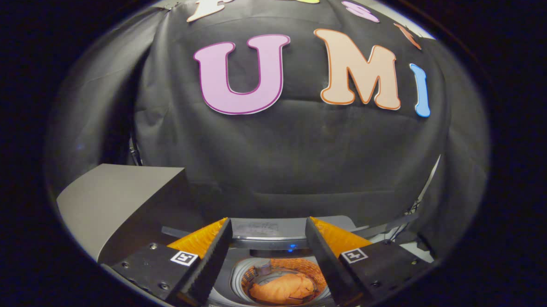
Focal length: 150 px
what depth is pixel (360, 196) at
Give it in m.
0.475 m

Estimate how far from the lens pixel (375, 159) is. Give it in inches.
17.1 in

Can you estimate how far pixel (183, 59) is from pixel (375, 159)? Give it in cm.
73.6 cm

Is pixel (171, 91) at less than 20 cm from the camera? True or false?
false

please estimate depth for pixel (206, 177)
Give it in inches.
18.5 in

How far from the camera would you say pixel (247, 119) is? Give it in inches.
16.2 in

